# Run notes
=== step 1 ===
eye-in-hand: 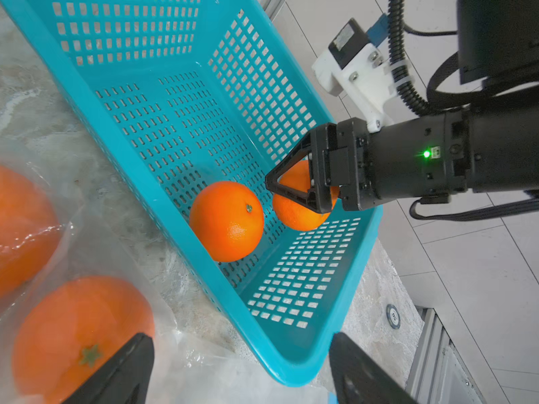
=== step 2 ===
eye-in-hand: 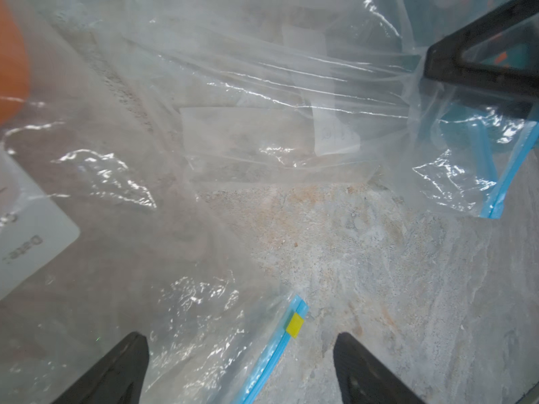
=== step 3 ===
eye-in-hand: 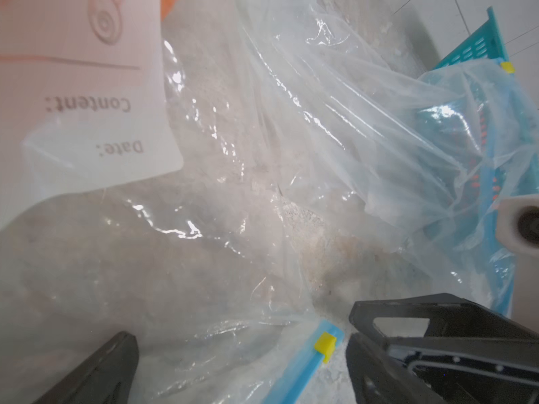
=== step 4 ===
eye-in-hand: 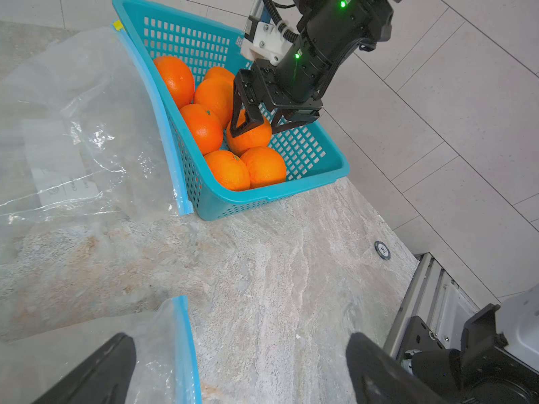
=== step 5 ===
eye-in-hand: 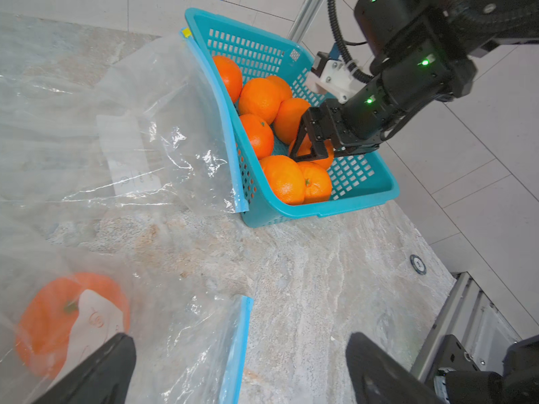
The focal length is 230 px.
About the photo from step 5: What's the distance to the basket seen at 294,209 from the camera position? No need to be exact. Its depth is about 24 cm.
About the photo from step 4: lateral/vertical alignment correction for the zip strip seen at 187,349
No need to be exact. 5 cm left and 12 cm down.
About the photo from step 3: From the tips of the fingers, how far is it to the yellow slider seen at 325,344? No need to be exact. approx 7 cm
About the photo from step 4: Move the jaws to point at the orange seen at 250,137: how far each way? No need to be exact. You'd go 1 cm right and 2 cm up.
